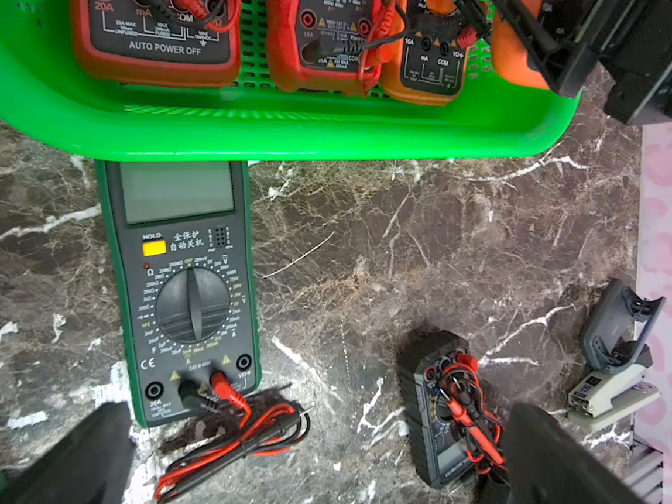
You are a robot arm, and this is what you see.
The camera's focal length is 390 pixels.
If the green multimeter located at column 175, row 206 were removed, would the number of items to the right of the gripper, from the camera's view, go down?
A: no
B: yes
A
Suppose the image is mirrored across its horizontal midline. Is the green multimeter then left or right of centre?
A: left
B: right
A
